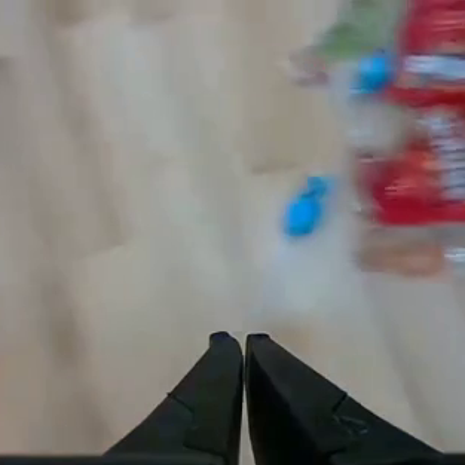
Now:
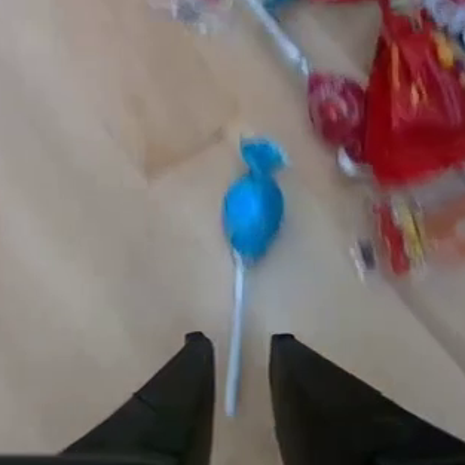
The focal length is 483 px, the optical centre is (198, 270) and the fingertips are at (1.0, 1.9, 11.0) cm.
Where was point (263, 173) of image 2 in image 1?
[316, 197]
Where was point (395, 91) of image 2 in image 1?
[399, 176]
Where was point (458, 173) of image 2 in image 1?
[420, 229]
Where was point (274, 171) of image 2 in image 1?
[322, 197]
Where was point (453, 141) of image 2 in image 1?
[421, 213]
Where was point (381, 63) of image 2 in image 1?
[397, 157]
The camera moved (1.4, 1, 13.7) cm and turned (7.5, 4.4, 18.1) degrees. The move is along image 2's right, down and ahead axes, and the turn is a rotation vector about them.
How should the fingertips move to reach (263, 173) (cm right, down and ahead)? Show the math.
In image 1: (316, 197)
Lens distortion: small
With the camera's turn undone = (316, 197) rotated by (-7.5, -4.4, -18.1) degrees = (259, 234)
Shift in y = 234 - 173 = 61 px
Pixels from centre = 234 - 270 = -36 px
Depth = (focal length · move down - pixels from centre · move ahead) / shift = (483 · 1 - (-36) · 13.7) / 61 = (483 - (-493.2)) / 61 = 976.2 / 61 = 16.0 cm
Right of the camera = (x - centre x) · depth / focal length = (263 - 198) · 16.0 / 483 = 2.2 cm
Down from the camera = (y - centre y) · depth / focal length = (173 - 270) · 16.0 / 483 = -3.2 cm
From the fingertips = (right, down, depth) - fingertips = (2.2, -3.2, 16.0) - (1.0, 1.9, 11.0) = (1.2, -5.1, 5.0) cm
Between the fingers? no
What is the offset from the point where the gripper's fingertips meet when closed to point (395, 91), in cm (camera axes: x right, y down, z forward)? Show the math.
In image 1: (399, 176)
Lens distortion: small
With the camera's turn undone = (399, 176) rotated by (-7.5, -4.4, -18.1) degrees = (326, 192)
Shift in y = 192 - 91 = 101 px
Pixels from centre = 192 - 270 = -78 px
Depth = (focal length · move down - pixels from centre · move ahead) / shift = (483 · 1 - (-78) · 13.7) / 101 = (483 - (-1068.6)) / 101 = 1551.6 / 101 = 15.4 cm
Right of the camera = (x - centre x) · depth / focal length = (395 - 198) · 15.4 / 483 = 6.3 cm
Down from the camera = (y - centre y) · depth / focal length = (91 - 270) · 15.4 / 483 = -5.7 cm
From the fingertips = (right, down, depth) - fingertips = (6.3, -5.7, 15.4) - (1.0, 1.9, 11.0) = (5.3, -7.6, 4.4) cm
Between the fingers? no
